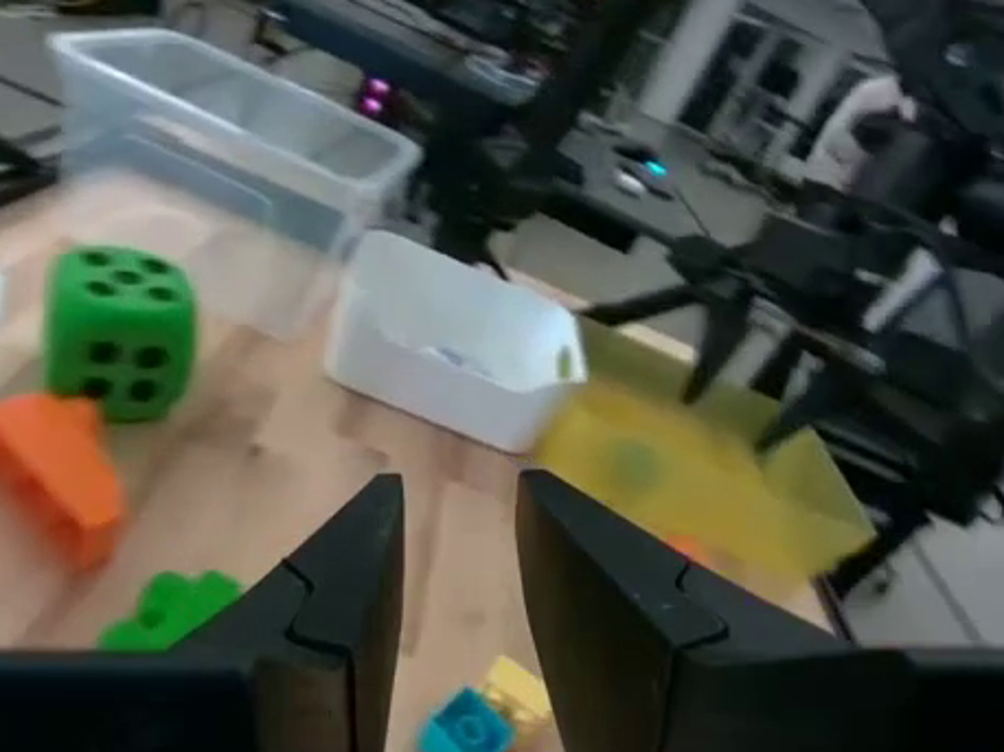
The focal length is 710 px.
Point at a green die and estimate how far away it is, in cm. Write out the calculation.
Position in the image: (119, 332)
Endpoints: (114, 422), (128, 249)
Span in the image = sqrt((128 - 114)^2 + (422 - 249)^2) = 174 px
Actual span ≈ 10.4 cm
Depth = focal length * actual span / span in the image = 710 * 10.4 / 174 = 42.4 cm
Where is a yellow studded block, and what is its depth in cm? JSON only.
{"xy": [514, 689], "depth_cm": 33.9}
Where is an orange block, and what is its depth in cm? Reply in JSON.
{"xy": [40, 454], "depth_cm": 34.7}
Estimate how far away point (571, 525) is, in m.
0.085
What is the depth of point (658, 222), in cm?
115.6
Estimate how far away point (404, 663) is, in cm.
36.6
